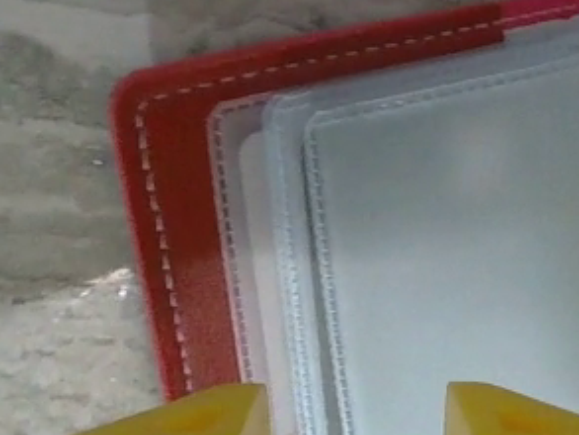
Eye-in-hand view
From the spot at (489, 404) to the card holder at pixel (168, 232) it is 47mm.
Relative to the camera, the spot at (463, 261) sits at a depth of 124mm.
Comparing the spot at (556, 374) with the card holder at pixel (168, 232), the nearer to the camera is the card holder at pixel (168, 232).
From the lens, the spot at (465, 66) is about 110mm away.
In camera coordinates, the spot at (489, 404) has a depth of 83mm.
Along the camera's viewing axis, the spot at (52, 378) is 117mm out.
